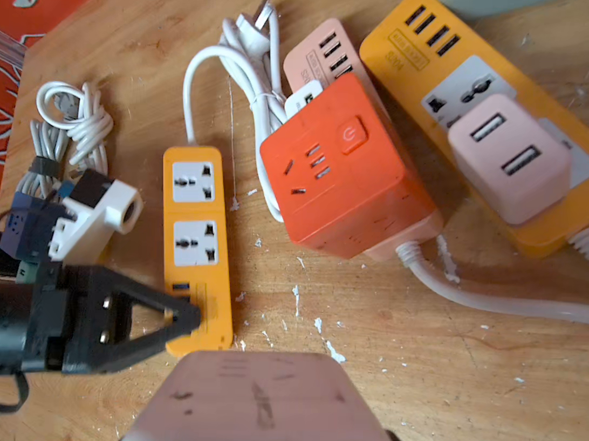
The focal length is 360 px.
depth from camera for the orange cube at (344, 170)
A rough figure will do. 168 mm
Which is closer to the camera if you compare the larger yellow strip at (580, 193) and the pink charger at (507, 160)? the pink charger
Tell me if the spot at (185, 370) is beyond 200 mm from the camera. no
is the spot at (94, 296) closer than 130 mm to the camera no
Compared with the spot at (58, 35), is the spot at (265, 242) farther from the camera? no
I'm checking: the spot at (355, 309) further than 200 mm from the camera? yes
In this photo, does the spot at (40, 163) lie less than 800 mm from the point the shot was taken from? yes
